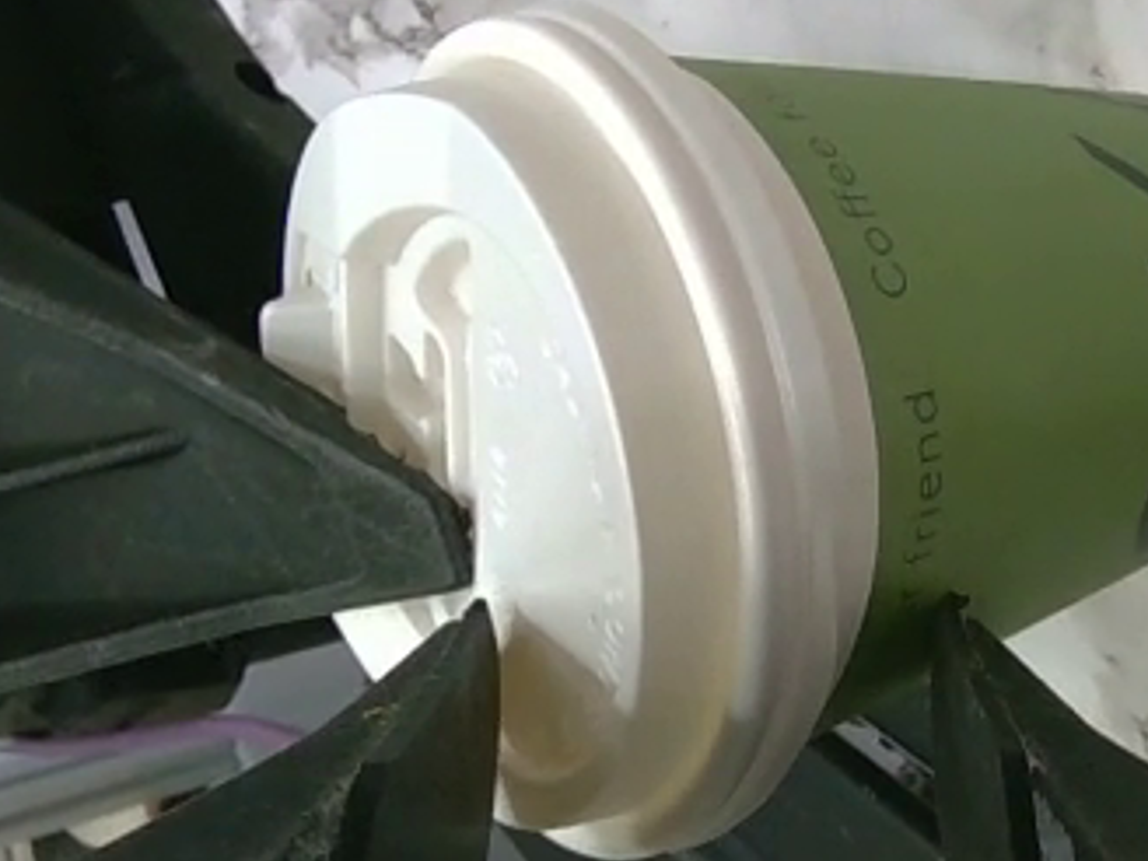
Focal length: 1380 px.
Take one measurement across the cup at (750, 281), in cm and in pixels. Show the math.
True size ≈ 6.7 cm
Opposite edges: (584, 11), (944, 596)
Size in pixels = √((944 − 584)² + (596 − 11)²) = 687 px
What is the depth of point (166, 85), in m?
0.203
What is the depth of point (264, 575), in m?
0.160
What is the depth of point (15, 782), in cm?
66.7
